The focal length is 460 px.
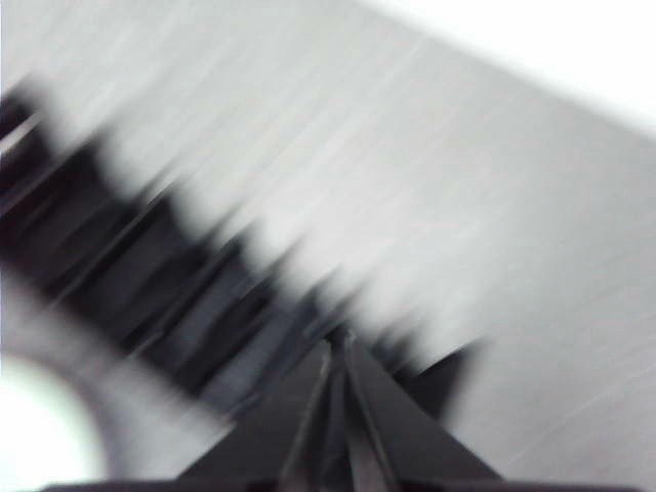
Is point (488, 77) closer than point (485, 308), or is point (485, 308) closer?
point (485, 308)

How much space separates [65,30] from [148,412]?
0.47 m

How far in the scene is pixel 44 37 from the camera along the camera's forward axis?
53.5cm

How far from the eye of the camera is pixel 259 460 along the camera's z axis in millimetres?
70

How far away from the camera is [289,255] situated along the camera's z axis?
42.4 centimetres

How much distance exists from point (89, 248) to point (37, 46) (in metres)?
0.30

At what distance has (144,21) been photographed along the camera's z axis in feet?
1.89

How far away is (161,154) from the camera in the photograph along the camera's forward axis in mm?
466

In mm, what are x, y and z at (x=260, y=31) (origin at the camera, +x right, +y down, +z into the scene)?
(-97, -276, 601)

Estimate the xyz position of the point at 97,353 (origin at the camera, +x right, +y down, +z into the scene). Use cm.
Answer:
(-17.7, 8.1, 34.6)

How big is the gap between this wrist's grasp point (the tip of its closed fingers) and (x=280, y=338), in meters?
0.26

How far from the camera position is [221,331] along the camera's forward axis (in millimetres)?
361

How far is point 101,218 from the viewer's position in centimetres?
40.3

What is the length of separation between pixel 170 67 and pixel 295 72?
0.477 feet

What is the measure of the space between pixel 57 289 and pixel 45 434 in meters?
0.11

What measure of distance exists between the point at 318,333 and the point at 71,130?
12.64 inches

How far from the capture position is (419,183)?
0.50 m

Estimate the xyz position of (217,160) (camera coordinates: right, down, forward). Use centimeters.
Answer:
(-12.1, -8.6, 47.5)

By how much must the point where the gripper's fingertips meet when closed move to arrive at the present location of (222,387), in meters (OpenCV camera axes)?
(-0.085, 0.077, 0.220)

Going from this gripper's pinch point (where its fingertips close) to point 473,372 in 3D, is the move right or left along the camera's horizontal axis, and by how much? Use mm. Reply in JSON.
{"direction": "right", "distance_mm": 113}

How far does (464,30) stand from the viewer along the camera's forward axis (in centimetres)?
58.9

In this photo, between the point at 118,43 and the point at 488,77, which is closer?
the point at 118,43

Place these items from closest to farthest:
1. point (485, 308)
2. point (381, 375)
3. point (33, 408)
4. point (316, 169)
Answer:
point (381, 375)
point (33, 408)
point (485, 308)
point (316, 169)

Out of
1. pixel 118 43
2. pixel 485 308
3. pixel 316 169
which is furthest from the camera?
pixel 118 43

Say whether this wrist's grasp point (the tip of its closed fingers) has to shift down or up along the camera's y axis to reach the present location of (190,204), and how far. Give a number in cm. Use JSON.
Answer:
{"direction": "up", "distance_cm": 6.7}

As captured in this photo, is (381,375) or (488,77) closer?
(381,375)

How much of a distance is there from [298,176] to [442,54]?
0.30 meters
